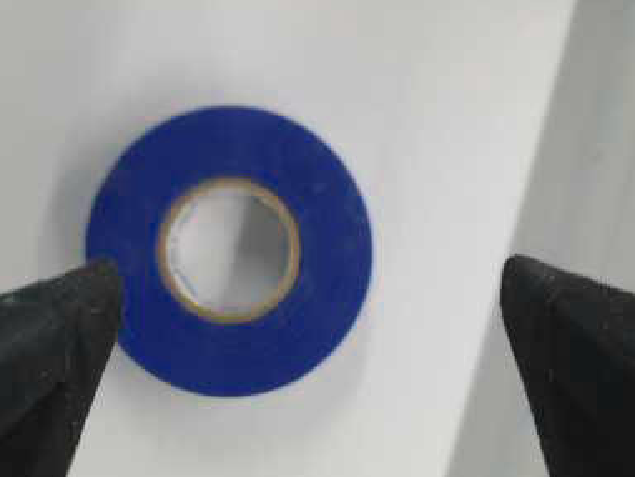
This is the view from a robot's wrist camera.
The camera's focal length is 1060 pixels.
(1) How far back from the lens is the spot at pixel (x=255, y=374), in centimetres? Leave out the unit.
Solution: 27.7
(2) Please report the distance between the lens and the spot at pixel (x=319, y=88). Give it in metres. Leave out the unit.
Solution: 0.300
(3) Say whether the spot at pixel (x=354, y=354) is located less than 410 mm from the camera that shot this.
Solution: Yes
